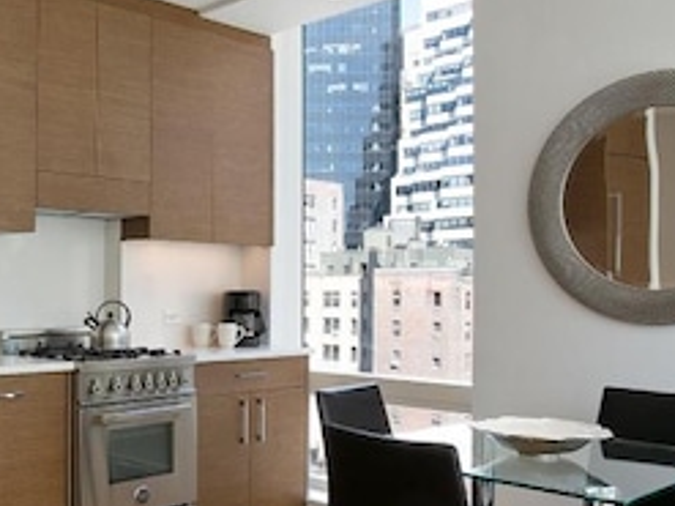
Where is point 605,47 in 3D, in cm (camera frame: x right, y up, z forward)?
(101, 80, 388)

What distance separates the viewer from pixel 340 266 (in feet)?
16.4

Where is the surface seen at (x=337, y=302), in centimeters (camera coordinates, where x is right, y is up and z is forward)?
(-3, -28, 500)

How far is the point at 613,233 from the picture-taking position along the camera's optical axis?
3.82m

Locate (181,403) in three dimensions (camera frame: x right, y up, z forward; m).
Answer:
(-0.71, -0.68, 3.90)

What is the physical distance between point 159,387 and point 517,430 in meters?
1.55

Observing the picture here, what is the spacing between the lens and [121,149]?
4.08 meters

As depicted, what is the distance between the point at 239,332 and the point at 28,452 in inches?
65.5

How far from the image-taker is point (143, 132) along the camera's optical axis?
419 centimetres

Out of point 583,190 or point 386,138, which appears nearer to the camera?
point 583,190

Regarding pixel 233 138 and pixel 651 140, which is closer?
pixel 651 140

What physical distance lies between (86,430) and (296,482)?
4.96ft

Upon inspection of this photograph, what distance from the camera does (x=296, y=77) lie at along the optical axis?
5191 millimetres

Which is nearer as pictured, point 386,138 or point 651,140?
point 651,140

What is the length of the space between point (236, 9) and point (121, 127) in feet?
2.89

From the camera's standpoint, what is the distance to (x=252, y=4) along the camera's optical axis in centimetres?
441

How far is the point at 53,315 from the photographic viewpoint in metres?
4.12

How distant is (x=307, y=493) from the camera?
4762mm

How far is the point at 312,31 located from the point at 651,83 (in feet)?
6.88

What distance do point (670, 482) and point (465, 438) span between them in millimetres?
679

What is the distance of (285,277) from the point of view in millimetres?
5092
